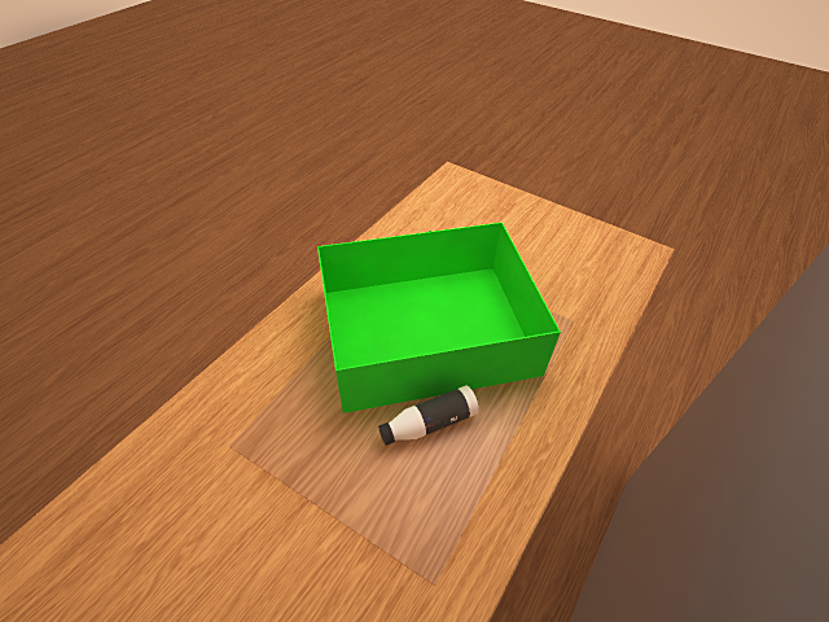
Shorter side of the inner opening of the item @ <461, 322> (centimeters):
25 cm
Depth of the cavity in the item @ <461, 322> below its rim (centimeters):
11 cm
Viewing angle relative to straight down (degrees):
41 degrees
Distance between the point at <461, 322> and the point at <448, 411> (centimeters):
21 cm
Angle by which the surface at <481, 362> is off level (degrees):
90 degrees
